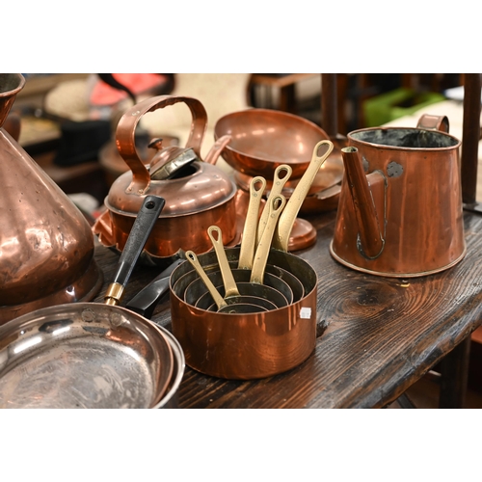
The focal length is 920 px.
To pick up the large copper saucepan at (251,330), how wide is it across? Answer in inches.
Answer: 7.4
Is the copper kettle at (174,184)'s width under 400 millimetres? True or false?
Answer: true
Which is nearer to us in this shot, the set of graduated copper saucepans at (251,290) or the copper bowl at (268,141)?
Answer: set of graduated copper saucepans
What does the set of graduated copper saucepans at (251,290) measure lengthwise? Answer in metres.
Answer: 0.323
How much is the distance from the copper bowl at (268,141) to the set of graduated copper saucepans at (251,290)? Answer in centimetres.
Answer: 48.5
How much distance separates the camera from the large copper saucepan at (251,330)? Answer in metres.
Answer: 1.071
